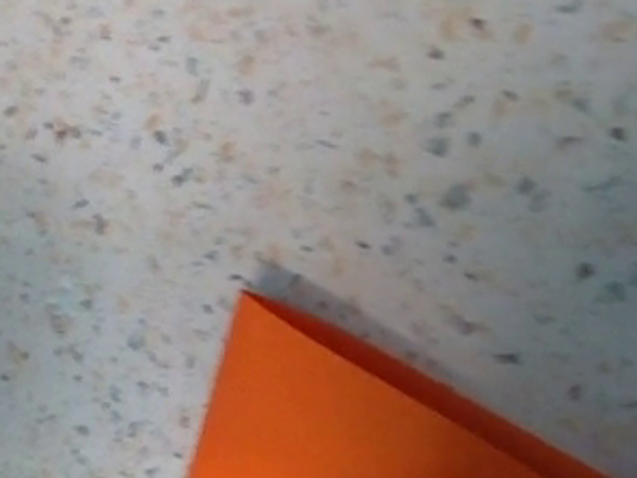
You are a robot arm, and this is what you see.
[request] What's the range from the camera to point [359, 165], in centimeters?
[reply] ~11.8 centimeters
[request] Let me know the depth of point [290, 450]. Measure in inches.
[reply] ~4.9 inches
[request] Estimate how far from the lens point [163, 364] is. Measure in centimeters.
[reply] ~14.1 centimeters
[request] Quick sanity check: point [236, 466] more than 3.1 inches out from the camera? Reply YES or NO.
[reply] YES
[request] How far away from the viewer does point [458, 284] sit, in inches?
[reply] ~4.3 inches
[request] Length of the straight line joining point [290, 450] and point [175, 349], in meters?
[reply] ~0.029 meters
